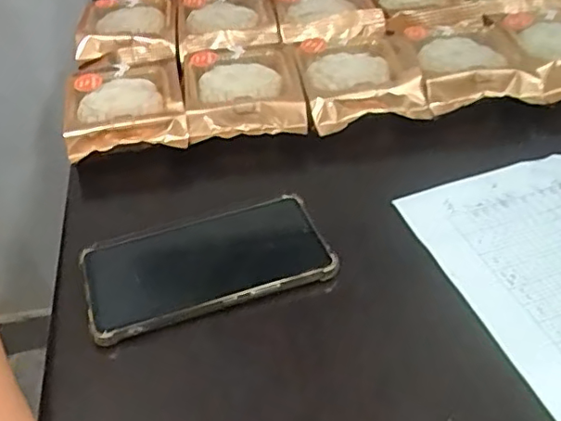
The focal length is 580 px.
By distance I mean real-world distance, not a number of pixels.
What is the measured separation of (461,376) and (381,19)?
34.5 centimetres

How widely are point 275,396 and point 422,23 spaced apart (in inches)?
15.26

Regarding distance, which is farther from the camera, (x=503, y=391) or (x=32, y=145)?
(x=32, y=145)

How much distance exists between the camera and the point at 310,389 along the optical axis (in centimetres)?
32.5

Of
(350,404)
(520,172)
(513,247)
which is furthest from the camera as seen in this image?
(520,172)

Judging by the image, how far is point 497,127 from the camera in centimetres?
48.5

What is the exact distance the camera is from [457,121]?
48.8 centimetres

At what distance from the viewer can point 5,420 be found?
25.7 cm

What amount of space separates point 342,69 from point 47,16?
0.46m

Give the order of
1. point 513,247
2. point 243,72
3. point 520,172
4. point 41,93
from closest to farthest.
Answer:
point 513,247, point 520,172, point 243,72, point 41,93

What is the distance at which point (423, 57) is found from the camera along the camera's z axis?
20.39 inches

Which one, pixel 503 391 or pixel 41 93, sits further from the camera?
pixel 41 93

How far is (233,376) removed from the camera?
33.2 cm

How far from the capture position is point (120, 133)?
0.46m

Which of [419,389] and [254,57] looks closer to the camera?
[419,389]

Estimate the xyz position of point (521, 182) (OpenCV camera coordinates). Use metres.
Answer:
(0.178, -0.021, 0.441)

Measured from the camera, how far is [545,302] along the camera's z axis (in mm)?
366

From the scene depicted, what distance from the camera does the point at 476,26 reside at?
55.1cm

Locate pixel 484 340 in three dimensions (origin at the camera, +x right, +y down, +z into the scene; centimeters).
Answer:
(11.8, 7.6, 34.6)

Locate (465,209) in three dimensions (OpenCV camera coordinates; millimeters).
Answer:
(133, -1, 426)

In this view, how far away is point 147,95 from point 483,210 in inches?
11.21

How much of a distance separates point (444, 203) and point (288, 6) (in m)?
0.30

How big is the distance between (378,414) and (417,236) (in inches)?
5.36
